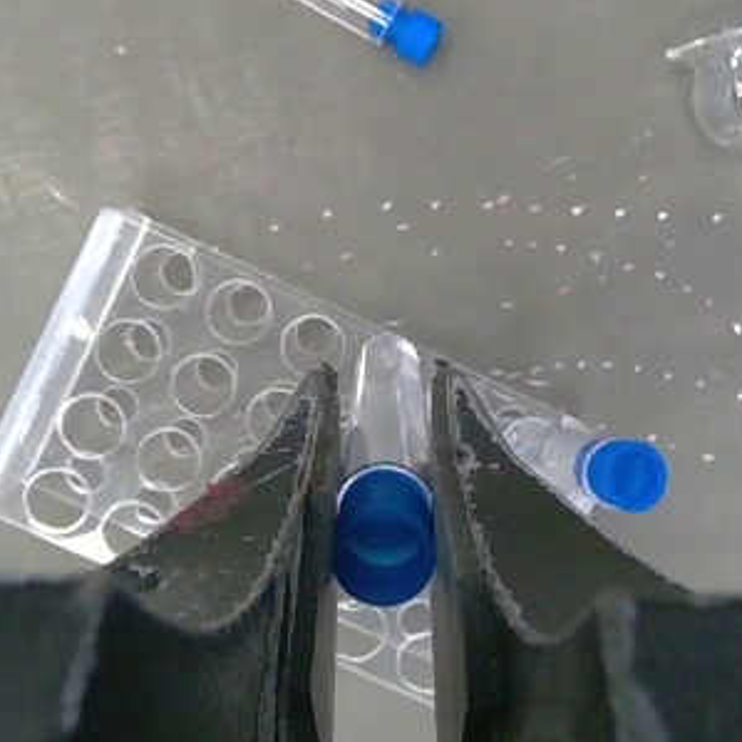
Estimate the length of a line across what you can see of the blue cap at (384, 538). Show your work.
Actual size ≈ 1.6 cm
Edges: (384, 465), (384, 604)
Apparent size = 604 - 465 = 139 px
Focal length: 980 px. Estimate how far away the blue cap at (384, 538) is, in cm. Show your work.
Depth = focal length · actual size / apparent size = 980 · 1.6 / 139 = 11.3 cm
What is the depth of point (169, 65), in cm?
25.2
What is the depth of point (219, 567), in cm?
7.8
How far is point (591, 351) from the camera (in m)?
0.264
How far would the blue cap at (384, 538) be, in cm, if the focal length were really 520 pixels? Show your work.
Depth = focal length · actual size / apparent size = 520 · 1.6 / 139 = 6.0 cm
